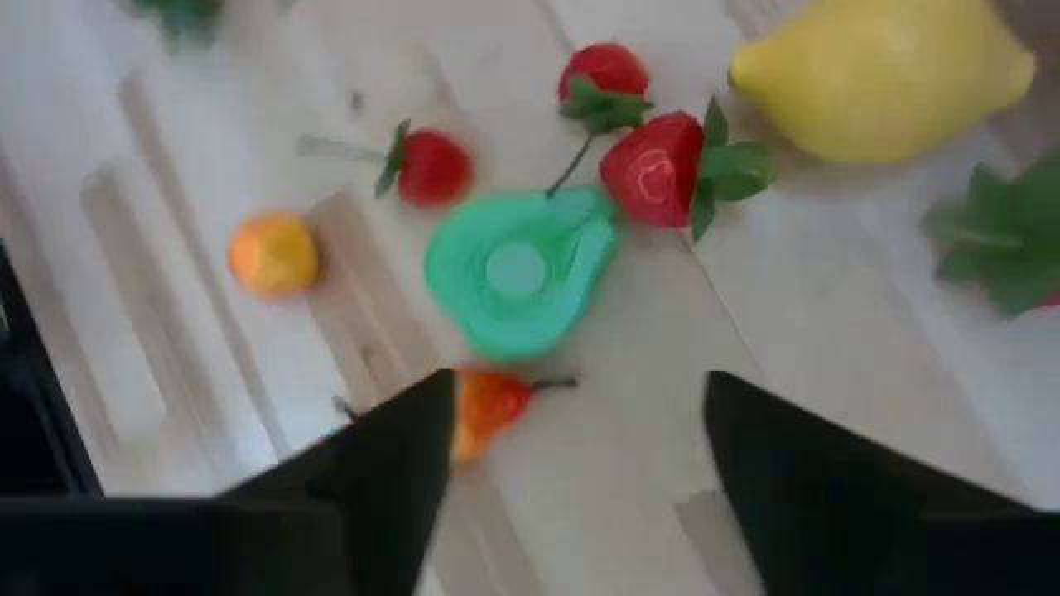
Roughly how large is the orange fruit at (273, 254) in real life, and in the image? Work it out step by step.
Physical size ~ 2.9 cm
Opposite edges: (273, 212), (273, 295)
Apparent size = 295 - 212 = 83 px
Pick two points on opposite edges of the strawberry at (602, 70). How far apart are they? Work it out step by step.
Physical size ~ 2.3 cm
Opposite edges: (564, 73), (643, 67)
Apparent size = sqrt((643 - 564)**2 + (73 - 67)**2) = 79 px
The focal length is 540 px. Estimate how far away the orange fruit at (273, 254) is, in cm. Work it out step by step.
Depth = focal length * physical size / apparent size = 540 * 2.9 / 83 = 18.9 cm
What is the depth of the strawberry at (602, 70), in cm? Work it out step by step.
Depth = focal length * physical size / apparent size = 540 * 2.3 / 79 = 15.7 cm
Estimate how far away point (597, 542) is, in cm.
17.6
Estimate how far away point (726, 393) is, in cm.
9.3
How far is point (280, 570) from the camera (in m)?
0.05
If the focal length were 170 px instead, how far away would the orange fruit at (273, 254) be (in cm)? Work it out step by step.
Depth = focal length * physical size / apparent size = 170 * 2.9 / 83 = 5.9 cm
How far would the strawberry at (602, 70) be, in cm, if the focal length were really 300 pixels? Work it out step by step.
Depth = focal length * physical size / apparent size = 300 * 2.3 / 79 = 8.7 cm
